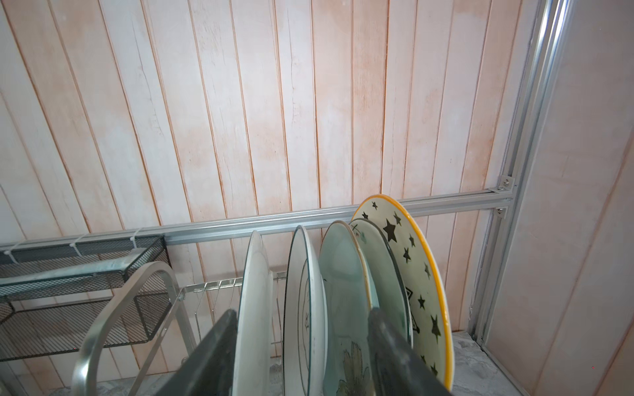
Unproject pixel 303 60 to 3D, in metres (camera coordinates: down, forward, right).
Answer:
(-0.235, 0.414, -0.001)

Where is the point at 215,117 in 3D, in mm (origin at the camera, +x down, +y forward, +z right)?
(-140, 430, -172)

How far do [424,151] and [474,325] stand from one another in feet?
1.618

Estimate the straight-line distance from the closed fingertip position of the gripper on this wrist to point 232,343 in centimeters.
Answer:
3.0

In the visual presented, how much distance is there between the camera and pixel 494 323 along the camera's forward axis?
0.577 meters

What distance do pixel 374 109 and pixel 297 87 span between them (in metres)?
0.163

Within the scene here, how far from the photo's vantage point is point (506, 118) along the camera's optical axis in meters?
0.476

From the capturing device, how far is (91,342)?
0.196 m

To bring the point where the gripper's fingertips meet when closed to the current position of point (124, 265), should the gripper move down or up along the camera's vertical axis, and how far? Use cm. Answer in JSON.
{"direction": "down", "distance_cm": 5.8}

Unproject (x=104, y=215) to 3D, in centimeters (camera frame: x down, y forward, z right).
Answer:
(4.0, 46.0, -41.5)

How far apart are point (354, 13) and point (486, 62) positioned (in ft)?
0.923

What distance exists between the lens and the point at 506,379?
1.670 feet

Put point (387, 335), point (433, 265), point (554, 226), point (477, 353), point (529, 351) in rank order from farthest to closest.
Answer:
point (477, 353)
point (529, 351)
point (554, 226)
point (433, 265)
point (387, 335)

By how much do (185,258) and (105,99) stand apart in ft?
1.081

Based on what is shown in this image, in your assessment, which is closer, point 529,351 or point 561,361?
point 561,361

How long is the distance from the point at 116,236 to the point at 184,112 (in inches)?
10.31

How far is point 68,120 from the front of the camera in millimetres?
401

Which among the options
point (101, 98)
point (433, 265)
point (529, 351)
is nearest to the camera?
point (433, 265)

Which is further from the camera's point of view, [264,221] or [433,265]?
[264,221]

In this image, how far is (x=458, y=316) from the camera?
24.53 inches

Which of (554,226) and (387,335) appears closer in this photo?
(387,335)

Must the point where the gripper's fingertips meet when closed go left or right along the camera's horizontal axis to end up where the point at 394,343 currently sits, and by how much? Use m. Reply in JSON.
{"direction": "right", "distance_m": 0.029}

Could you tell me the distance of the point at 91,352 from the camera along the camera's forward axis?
0.630 ft

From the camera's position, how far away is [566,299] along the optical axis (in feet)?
1.431

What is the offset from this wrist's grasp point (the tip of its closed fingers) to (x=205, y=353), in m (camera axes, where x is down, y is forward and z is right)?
(-0.004, -0.026, -0.031)

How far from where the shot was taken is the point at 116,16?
14.31 inches

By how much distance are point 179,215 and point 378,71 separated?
0.494m
